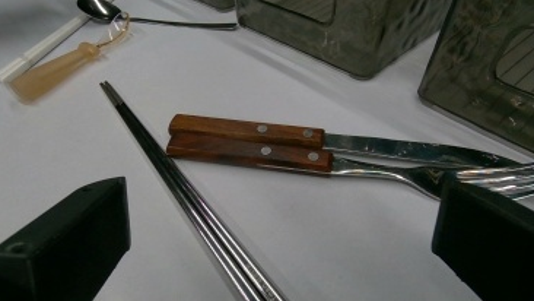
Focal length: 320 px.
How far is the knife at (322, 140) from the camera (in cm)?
17.8
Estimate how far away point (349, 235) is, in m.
0.151
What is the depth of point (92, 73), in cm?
27.5
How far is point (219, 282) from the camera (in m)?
0.143
